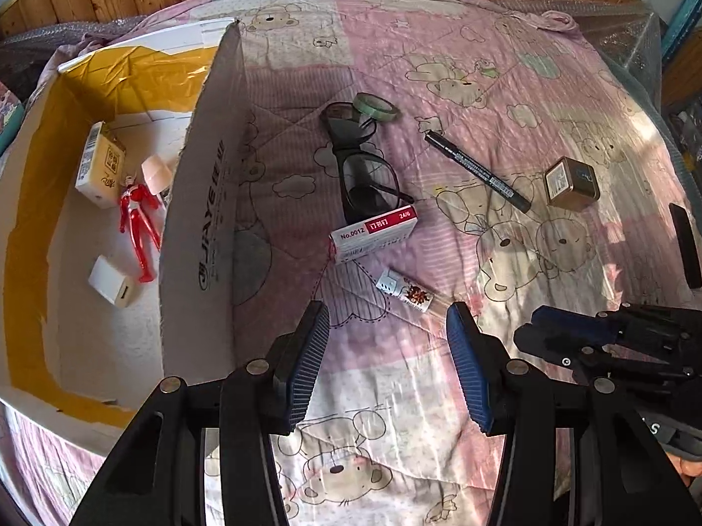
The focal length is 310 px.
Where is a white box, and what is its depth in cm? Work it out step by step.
Location: (360, 238)
Endpoints: (330, 249), (417, 219)
Size in pixels = √((417 − 330)² + (249 − 219)²) = 92 px
Physical size ≈ 7.1 cm
Depth = focal length × physical size / size in pixels = 310 × 7.1 / 92 = 23.9 cm
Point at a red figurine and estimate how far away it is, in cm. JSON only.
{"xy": [133, 196], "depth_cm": 21.6}
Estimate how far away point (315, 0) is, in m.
0.398
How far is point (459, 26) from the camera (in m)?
0.447
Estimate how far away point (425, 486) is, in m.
0.188
